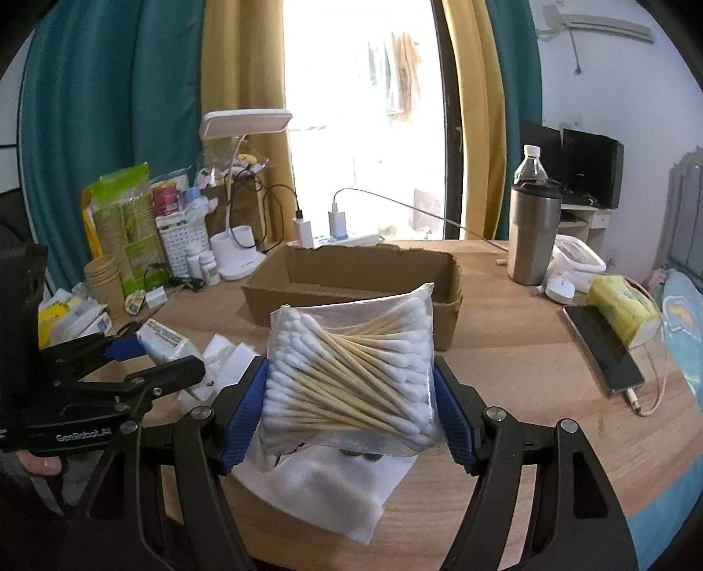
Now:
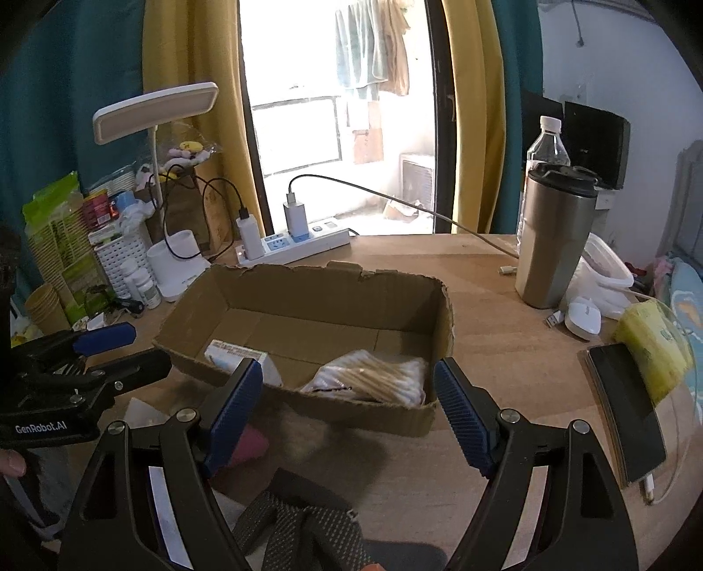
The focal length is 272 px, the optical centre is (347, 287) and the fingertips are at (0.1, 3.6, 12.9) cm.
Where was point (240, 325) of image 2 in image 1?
[304, 291]
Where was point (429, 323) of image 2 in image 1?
[444, 285]
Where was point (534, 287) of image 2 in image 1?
[520, 268]
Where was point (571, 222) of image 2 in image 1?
[543, 217]
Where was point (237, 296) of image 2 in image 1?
[300, 272]
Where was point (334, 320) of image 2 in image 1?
[376, 288]
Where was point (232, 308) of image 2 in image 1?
[293, 283]
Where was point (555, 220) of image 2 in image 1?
[531, 216]
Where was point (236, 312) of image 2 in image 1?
[296, 285]
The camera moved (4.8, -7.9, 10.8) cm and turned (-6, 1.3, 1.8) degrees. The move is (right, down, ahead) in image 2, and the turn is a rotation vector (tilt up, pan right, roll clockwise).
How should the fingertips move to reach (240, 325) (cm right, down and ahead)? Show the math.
In image 1: (304, 291)
Lens distortion: small
With the camera's turn undone = (304, 291) rotated by (6, -1.3, -1.8) degrees = (297, 264)
Parallax in y = 264 - 325 = -61 px
Pixels from centre = 264 - 287 = -23 px
Depth = (focal length · move down - pixels from centre · move ahead) / parallax = (272 · (-7.9) - (-23) · 10.8) / (-61) = (-2148.8 - (-248.4)) / (-61) = -1900.4 / (-61) = 31.2 cm
Right of the camera ≈ -13.0 cm
Down from the camera ≈ 4.7 cm
From the fingertips = (right, down, depth) - fingertips = (-13.0, 4.7, 31.2) - (0.1, 3.6, 12.9) = (-13.1, 1.1, 18.3) cm
Between the fingers? no
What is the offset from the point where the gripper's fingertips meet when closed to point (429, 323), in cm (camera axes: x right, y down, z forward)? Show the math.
In image 1: (444, 285)
Lens distortion: small
With the camera's turn undone = (444, 285) rotated by (6, -1.3, -1.8) degrees = (437, 254)
Parallax in y = 254 - 323 = -69 px
Pixels from centre = 254 - 287 = -33 px
Depth = (focal length · move down - pixels from centre · move ahead) / parallax = (272 · (-7.9) - (-33) · 10.8) / (-69) = (-2148.8 - (-356.4)) / (-69) = -1792.4 / (-69) = 26.0 cm
Right of the camera ≈ 8.1 cm
Down from the camera ≈ 3.6 cm
From the fingertips = (right, down, depth) - fingertips = (8.1, 3.6, 26.0) - (0.1, 3.6, 12.9) = (8.0, 0.0, 13.1) cm
Between the fingers? no
